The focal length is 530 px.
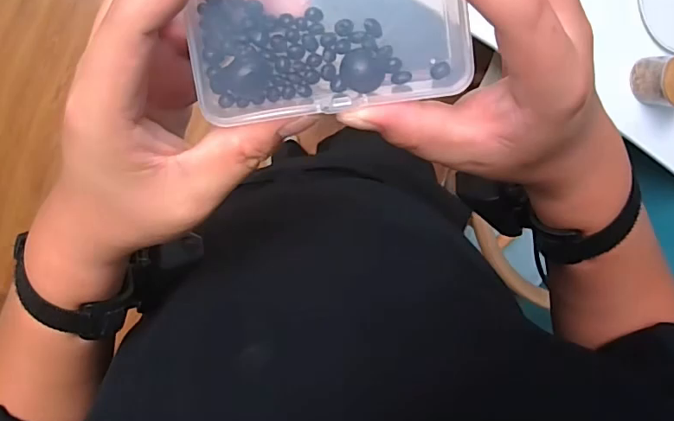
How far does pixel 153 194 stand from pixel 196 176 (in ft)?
0.063

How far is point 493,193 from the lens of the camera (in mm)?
312

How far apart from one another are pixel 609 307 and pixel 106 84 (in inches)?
12.34

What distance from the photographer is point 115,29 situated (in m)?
0.155

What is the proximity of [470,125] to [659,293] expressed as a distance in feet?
0.761

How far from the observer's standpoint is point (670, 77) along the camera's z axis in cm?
74.7

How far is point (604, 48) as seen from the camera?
2.687 feet

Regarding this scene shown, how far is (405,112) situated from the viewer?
0.200 m

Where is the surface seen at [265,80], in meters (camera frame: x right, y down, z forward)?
(-0.028, -0.051, 0.203)

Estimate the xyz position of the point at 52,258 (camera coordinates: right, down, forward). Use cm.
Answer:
(-14.1, 2.7, 23.9)

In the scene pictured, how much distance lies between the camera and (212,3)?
0.191 m

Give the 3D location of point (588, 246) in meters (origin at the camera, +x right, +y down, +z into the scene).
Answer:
(0.148, 0.024, 0.288)

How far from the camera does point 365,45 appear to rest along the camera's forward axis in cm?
20.2

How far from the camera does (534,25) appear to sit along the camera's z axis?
0.156 meters

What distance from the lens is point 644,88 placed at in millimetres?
832
